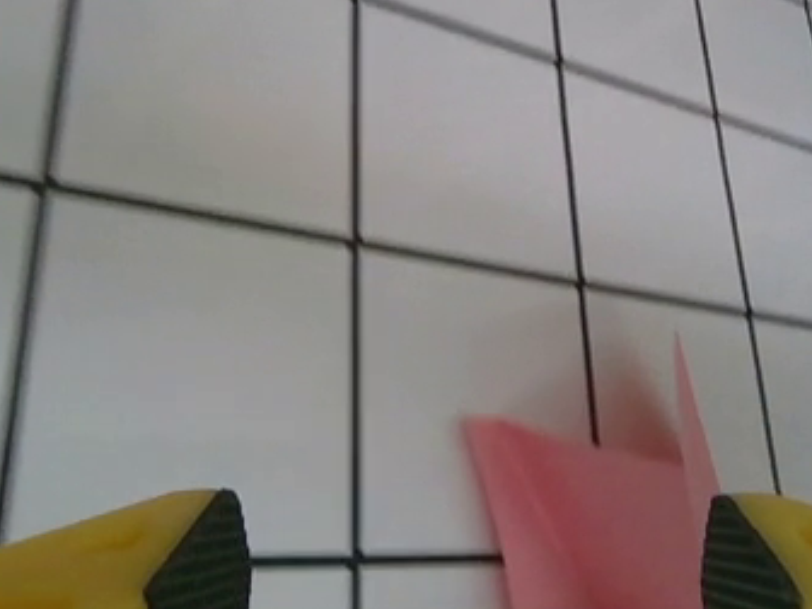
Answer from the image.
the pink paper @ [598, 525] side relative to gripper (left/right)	Right.
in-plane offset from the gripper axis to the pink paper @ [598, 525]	Right by 4.5cm; down by 17.9cm.
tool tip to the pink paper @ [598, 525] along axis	17.5cm.
